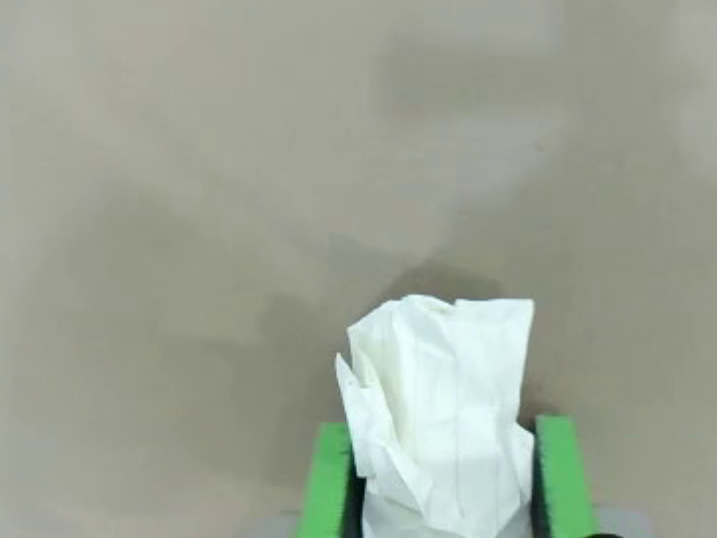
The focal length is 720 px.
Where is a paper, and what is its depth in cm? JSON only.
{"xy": [431, 377], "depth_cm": 12.4}
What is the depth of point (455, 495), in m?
0.125
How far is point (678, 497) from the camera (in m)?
0.154
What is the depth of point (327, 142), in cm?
14.4
